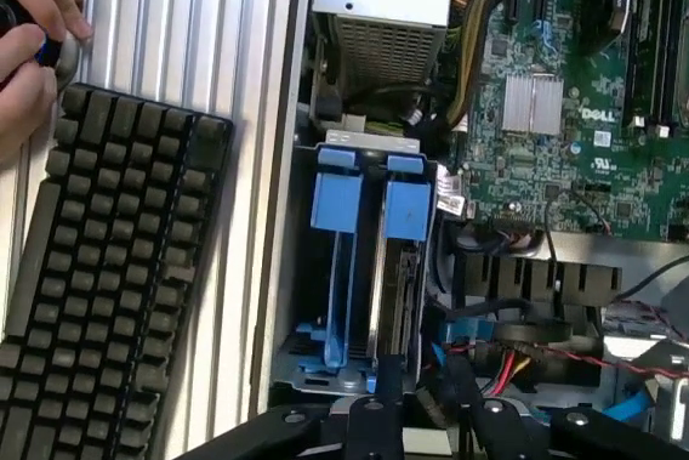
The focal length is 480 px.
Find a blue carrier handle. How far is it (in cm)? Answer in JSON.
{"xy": [408, 214], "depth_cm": 22.8}
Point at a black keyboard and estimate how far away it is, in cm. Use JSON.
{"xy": [103, 291], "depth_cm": 34.9}
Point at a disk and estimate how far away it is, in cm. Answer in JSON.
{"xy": [397, 291], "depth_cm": 23.4}
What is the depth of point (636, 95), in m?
0.360
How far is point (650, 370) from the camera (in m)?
0.232
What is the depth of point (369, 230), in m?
0.262
